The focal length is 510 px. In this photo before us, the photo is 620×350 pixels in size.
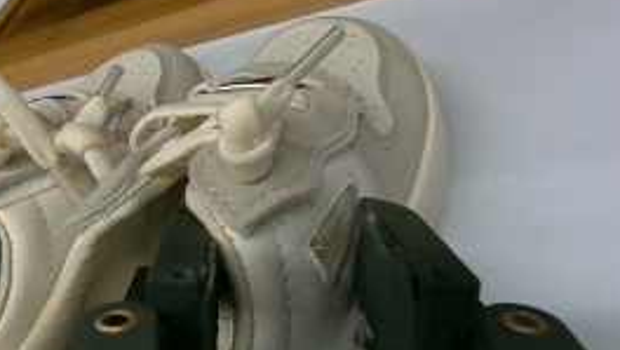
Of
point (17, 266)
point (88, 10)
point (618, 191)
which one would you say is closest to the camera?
point (17, 266)

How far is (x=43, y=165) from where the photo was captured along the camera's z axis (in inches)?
4.14

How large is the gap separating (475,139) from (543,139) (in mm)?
18

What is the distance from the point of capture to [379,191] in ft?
0.390

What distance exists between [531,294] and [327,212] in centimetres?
6.3

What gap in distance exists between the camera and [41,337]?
8.9 cm

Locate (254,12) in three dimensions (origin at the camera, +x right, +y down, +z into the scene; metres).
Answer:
(-0.027, -0.077, 0.246)

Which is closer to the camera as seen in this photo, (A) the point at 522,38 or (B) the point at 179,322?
(B) the point at 179,322

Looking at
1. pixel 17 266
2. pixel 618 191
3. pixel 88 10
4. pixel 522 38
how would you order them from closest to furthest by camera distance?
pixel 17 266
pixel 618 191
pixel 522 38
pixel 88 10

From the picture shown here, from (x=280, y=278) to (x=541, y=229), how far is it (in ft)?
0.274

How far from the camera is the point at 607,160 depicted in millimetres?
145

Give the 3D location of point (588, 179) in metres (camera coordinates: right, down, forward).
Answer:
(0.072, 0.002, 0.144)

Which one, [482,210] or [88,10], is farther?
[88,10]

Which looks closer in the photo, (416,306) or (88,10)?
(416,306)

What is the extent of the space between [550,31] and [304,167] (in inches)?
4.99

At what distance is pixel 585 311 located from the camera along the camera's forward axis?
0.122m

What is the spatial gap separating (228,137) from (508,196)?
0.296 ft

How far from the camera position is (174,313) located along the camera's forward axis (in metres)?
0.070

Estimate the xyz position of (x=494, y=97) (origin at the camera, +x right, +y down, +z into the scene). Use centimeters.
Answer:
(5.7, -2.4, 17.2)

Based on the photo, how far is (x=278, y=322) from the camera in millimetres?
83

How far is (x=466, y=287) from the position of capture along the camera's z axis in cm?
7.2

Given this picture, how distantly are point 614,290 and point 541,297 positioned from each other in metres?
0.015

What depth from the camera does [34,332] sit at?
0.292 ft
